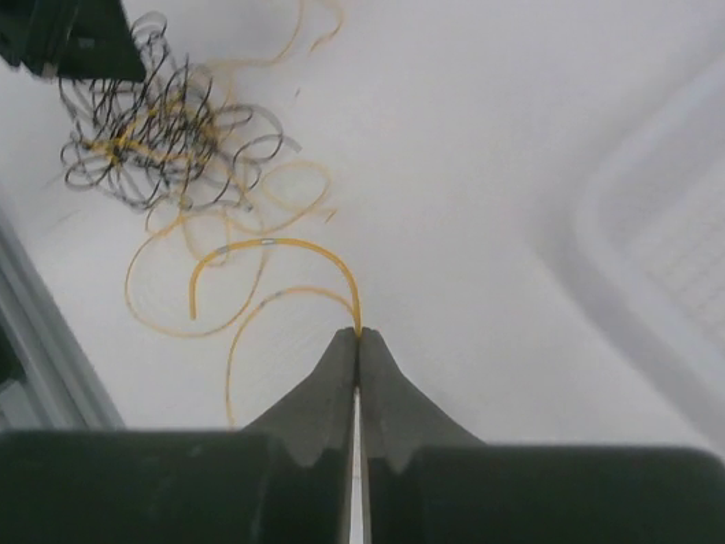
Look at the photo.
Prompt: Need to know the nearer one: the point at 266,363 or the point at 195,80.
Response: Looks like the point at 266,363.

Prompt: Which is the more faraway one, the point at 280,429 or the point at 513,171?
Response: The point at 513,171 sits farther back.

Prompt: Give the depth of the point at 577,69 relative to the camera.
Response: 454 millimetres from the camera.

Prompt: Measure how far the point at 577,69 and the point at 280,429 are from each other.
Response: About 464 millimetres apart.

